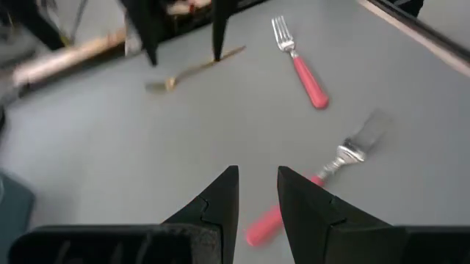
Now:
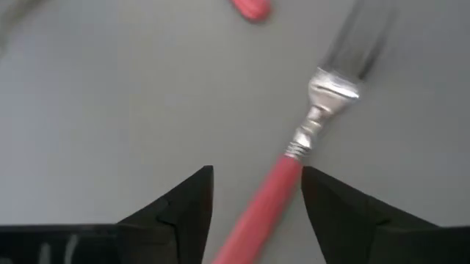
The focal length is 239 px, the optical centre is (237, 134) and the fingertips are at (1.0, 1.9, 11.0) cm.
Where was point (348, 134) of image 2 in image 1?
[352, 177]
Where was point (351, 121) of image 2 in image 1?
[356, 171]
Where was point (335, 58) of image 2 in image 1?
[356, 138]
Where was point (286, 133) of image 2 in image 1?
[317, 167]
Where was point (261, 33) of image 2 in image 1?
[319, 115]
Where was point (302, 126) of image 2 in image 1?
[327, 165]
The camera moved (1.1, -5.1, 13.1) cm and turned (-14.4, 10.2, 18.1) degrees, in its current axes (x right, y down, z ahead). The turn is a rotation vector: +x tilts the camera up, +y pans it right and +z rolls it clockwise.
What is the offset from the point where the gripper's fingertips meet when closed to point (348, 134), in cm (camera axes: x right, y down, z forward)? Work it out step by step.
Match in image 1: (352, 177)
Lens distortion: small
Without the rotation = (352, 177) rotated by (14.4, -10.2, -18.1) degrees = (302, 87)
Disparity in y = 87 - 134 = -47 px
Pixels from centre = 87 - 134 = -47 px
Depth = (focal length * move down - pixels from centre * move ahead) / disparity = (239 * (-5.1) - (-47) * 13.1) / (-47) = (-1218.9 - (-615.7)) / (-47) = -603.2 / (-47) = 12.8 cm
Right of the camera = (x - centre x) * depth / focal length = (348 - 237) * 12.8 / 239 = 5.9 cm
Down from the camera = (y - centre y) * depth / focal length = (134 - 134) * 12.8 / 239 = 0.0 cm
Offset = (right, down, depth) - fingertips = (5.9, 0.0, 12.8) - (1.0, 1.9, 11.0) = (4.9, -1.9, 1.8) cm
Between the fingers? no
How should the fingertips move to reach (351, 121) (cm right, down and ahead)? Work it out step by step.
Match in image 1: (356, 171)
Lens distortion: small
Without the rotation = (356, 171) rotated by (14.4, -10.2, -18.1) degrees = (304, 81)
Disparity in x = 304 - 351 = -47 px
Pixels from centre = 304 - 237 = 67 px
Depth = (focal length * move right - pixels from centre * move ahead) / disparity = (239 * 1.1 - 67 * 13.1) / (-47) = (262.9 - 877.7) / (-47) = -614.8 / (-47) = 13.1 cm
Right of the camera = (x - centre x) * depth / focal length = (351 - 237) * 13.1 / 239 = 6.2 cm
Down from the camera = (y - centre y) * depth / focal length = (121 - 134) * 13.1 / 239 = -0.7 cm
Offset = (right, down, depth) - fingertips = (6.2, -0.7, 13.1) - (1.0, 1.9, 11.0) = (5.2, -2.6, 2.1) cm
Between the fingers? no
